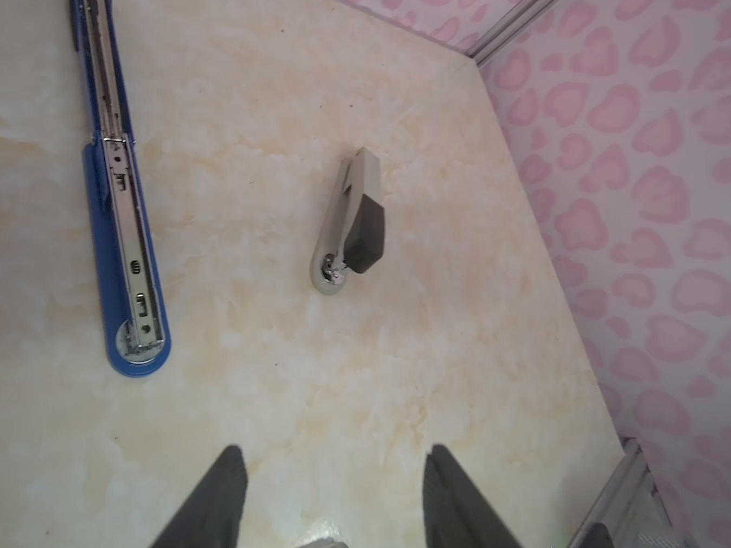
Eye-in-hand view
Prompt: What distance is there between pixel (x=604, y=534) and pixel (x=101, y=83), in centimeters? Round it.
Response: 71 centimeters

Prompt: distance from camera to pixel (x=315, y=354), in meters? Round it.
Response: 0.31 meters

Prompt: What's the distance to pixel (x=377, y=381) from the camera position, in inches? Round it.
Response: 14 inches

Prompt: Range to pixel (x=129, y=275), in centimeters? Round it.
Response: 21 centimeters

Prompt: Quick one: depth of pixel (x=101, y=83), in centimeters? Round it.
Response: 23 centimeters

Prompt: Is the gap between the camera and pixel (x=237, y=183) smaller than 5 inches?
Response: No

